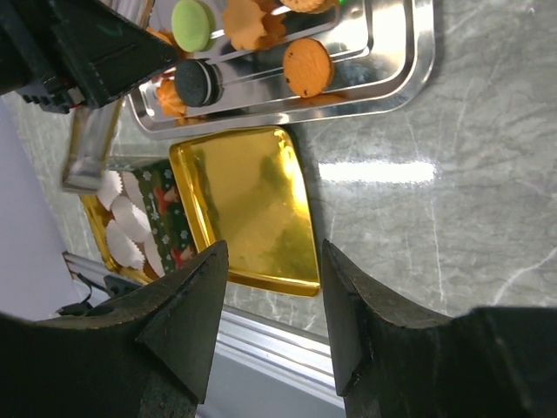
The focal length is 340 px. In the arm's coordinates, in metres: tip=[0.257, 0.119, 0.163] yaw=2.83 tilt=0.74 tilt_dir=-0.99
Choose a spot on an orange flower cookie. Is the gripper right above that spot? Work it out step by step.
Orange flower cookie: pixel (242, 16)
Spot straight below the gripper: (396, 162)
Offset right in the picture ≈ -0.133 m
Offset up in the picture ≈ 0.102 m
Picture right, in the arm's axes = (cos(yaw), sin(yaw)) = (cos(2.83), sin(2.83)) = (-0.952, 0.307)
Picture up, in the arm's axes = (-sin(yaw), cos(yaw)) = (-0.307, -0.952)
Move = offset right × picture right + offset up × picture up = -0.133 × (-0.952, 0.307) + 0.102 × (-0.307, -0.952) = (0.095, -0.138) m
Target = tip + move = (0.257, 0.119) + (0.095, -0.138) = (0.352, -0.019) m
Distance to move = √(0.095² + (-0.138)²) = 0.168 m
Lined up (within 0.02 m)? 0.168 ≥ 0.02, so no
